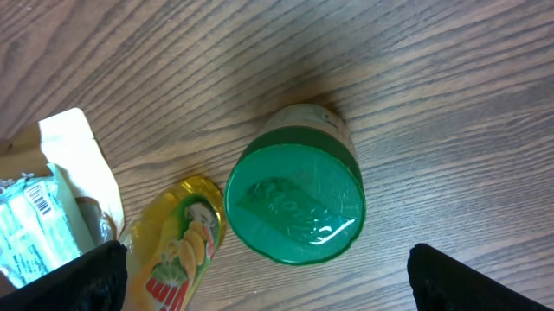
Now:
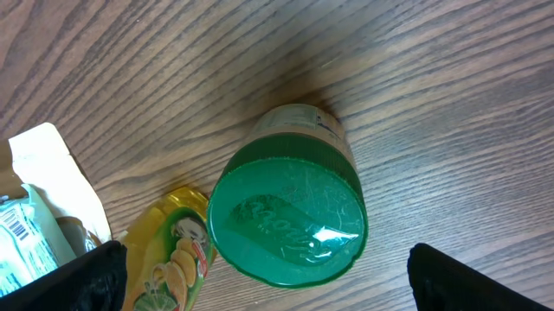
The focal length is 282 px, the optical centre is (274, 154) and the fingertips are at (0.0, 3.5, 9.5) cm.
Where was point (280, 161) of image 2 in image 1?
[292, 148]
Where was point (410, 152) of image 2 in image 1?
[408, 155]
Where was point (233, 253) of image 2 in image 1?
[244, 229]
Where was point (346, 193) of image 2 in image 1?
[348, 179]
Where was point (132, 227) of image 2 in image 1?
[145, 210]
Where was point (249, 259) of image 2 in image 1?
[258, 236]
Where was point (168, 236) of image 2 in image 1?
[181, 217]
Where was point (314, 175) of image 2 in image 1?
[321, 161]
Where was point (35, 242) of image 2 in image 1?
[57, 217]
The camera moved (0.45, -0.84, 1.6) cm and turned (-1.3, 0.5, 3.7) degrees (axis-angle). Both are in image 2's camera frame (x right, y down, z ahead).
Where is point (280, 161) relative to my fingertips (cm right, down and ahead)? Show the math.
Same point in image 1: (292, 148)
Lens distortion: small
Corrected for the turn = (292, 148) rotated by (1.3, -0.5, -3.7) degrees = (289, 141)
Shift in y = 141 - 161 = -20 px
Pixels from centre = 141 - 154 = -13 px
Depth = (focal length × move down - pixels from centre × move ahead) / shift = (282 × (-0.84) - (-13) × 1.6) / (-20) = (-236.88 - (-20.8)) / (-20) = -216.08 / (-20) = 10.8 cm
Right of the camera = (x - centre x) × depth / focal length = (280 - 274) × 10.8 / 282 = 0.2 cm
Down from the camera = (y - centre y) × depth / focal length = (161 - 154) × 10.8 / 282 = 0.3 cm
From the fingertips = (right, down, depth) - fingertips = (0.2, 0.3, 10.8) - (0.0, 3.5, 9.5) = (0.2, -3.2, 1.3) cm
Between the fingers? no
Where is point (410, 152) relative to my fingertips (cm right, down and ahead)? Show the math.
Same point in image 1: (408, 155)
Lens distortion: small
Corrected for the turn = (408, 155) rotated by (1.3, -0.5, -3.7) degrees = (405, 140)
Shift in y = 140 - 152 = -12 px
Pixels from centre = 140 - 154 = -14 px
Depth = (focal length × move down - pixels from centre × move ahead) / shift = (282 × (-0.84) - (-14) × 1.6) / (-12) = (-236.88 - (-22.4)) / (-12) = -214.48 / (-12) = 17.9 cm
Right of the camera = (x - centre x) × depth / focal length = (410 - 274) × 17.9 / 282 = 8.6 cm
Down from the camera = (y - centre y) × depth / focal length = (152 - 154) × 17.9 / 282 = -0.1 cm
From the fingertips = (right, down, depth) - fingertips = (8.6, -0.1, 17.9) - (0.0, 3.5, 9.5) = (8.6, -3.6, 8.4) cm
Between the fingers? no
